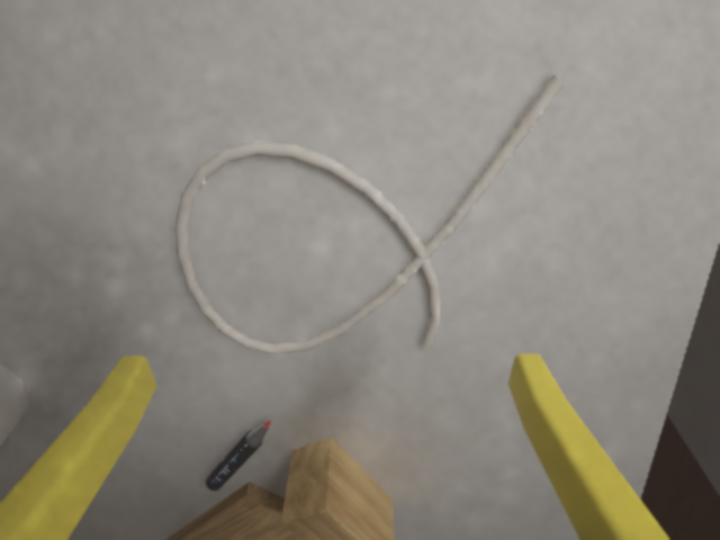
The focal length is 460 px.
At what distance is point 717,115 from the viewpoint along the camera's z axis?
0.631ft

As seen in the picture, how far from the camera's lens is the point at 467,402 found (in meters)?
0.300

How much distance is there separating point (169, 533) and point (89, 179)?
34.3 cm

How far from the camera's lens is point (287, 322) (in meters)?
0.263

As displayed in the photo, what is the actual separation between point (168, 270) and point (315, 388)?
0.118m

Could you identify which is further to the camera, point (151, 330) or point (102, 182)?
point (151, 330)

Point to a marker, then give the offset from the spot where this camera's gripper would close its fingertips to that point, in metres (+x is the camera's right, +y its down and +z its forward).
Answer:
[236, 457], offset (-0.077, 0.100, 0.183)

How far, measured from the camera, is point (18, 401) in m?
0.292

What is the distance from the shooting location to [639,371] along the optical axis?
28.1 cm

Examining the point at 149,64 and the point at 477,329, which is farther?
the point at 477,329

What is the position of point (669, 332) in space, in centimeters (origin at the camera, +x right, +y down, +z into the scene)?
(17.7, 3.6, 26.2)

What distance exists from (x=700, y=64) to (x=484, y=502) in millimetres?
331

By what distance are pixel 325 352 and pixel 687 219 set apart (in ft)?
0.659

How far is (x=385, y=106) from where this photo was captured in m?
0.192

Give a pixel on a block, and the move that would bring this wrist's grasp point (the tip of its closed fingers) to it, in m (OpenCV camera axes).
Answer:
[334, 497], offset (-0.008, 0.117, 0.160)

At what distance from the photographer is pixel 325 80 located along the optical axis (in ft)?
0.613

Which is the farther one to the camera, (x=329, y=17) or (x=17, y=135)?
(x=17, y=135)

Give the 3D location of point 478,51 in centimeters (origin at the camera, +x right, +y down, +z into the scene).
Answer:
(4.7, -8.6, 18.0)

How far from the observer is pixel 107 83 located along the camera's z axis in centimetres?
18.9
